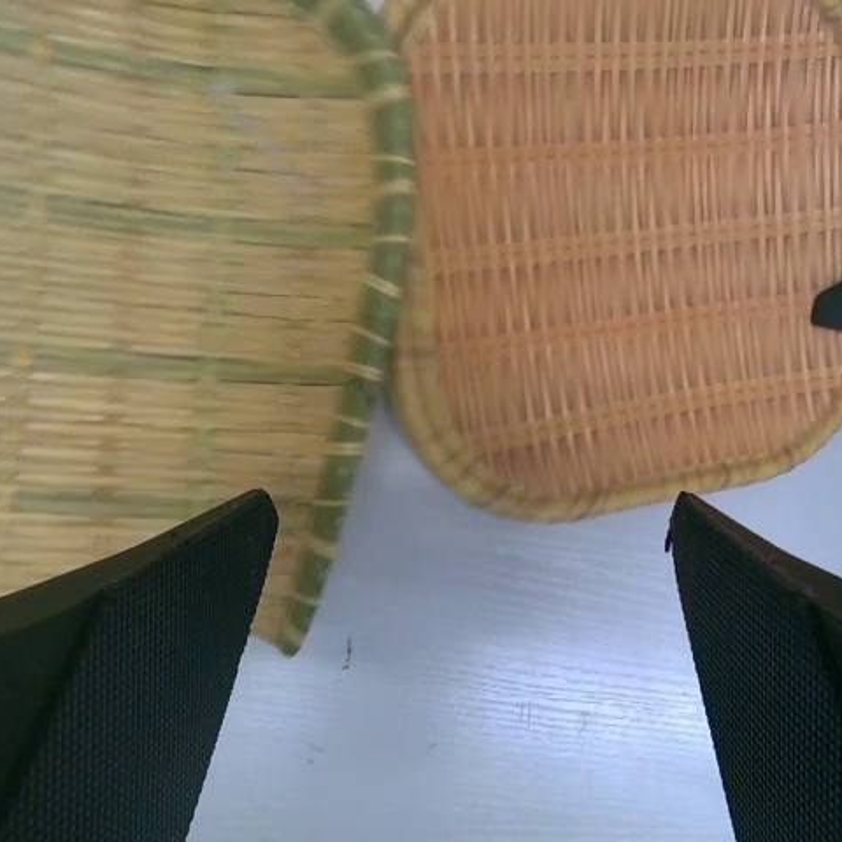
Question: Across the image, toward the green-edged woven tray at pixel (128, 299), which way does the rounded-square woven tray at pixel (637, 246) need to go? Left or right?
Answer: Left.

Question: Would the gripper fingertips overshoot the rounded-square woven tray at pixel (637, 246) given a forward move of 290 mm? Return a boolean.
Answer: True

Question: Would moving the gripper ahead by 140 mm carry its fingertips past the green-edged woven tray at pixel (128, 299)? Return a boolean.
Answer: True

